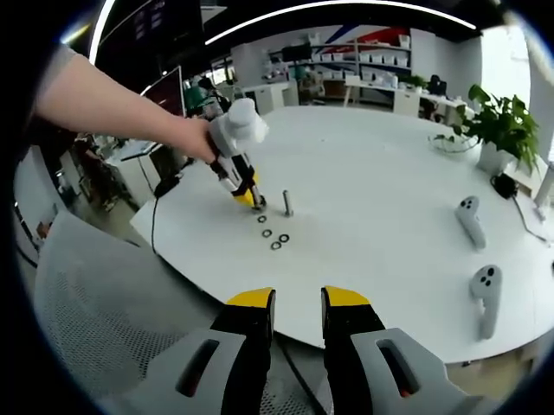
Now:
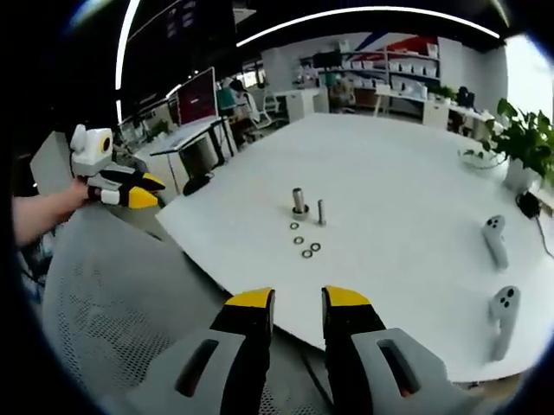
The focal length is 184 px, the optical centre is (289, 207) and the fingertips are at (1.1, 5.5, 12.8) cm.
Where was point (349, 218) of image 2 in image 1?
[318, 207]
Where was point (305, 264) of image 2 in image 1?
[276, 257]
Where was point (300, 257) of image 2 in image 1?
[270, 250]
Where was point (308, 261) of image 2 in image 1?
[278, 253]
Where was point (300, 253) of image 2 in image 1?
[269, 246]
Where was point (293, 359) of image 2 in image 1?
[277, 355]
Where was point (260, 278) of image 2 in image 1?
[236, 277]
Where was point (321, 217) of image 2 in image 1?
[288, 208]
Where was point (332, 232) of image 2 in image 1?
[303, 223]
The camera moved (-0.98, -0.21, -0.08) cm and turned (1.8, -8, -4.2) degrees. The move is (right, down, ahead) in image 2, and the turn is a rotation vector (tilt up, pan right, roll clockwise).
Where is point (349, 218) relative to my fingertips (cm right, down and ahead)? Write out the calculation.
Match in image 1: (318, 207)
Lens distortion: small
Without the rotation = (318, 207) rotated by (-1.8, 8, 4.2) degrees = (345, 216)
Shift in x = 345 - 349 = -4 px, too small to triangulate
Depth by eye ≈ 36.3 cm
Right of the camera ≈ 12.2 cm
Down from the camera ≈ 2.1 cm
Offset = (right, down, depth) - fingertips = (12.2, 2.1, 36.3) - (1.1, 5.5, 12.8) = (11.1, -3.4, 23.5) cm
Would closing now pinch that exact spot? no
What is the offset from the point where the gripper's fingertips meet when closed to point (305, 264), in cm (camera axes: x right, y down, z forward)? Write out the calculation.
Match in image 1: (276, 257)
Lens distortion: small
Without the rotation = (276, 257) rotated by (-1.8, 8, 4.2) degrees = (298, 263)
Shift in x = 298 - 305 = -7 px, too small to triangulate
Depth by eye ≈ 30.0 cm
Right of the camera ≈ 2.8 cm
Down from the camera ≈ 9.5 cm
Offset = (right, down, depth) - fingertips = (2.8, 9.5, 30.0) - (1.1, 5.5, 12.8) = (1.7, 4.0, 17.2) cm
Would closing now pinch that exact spot? no
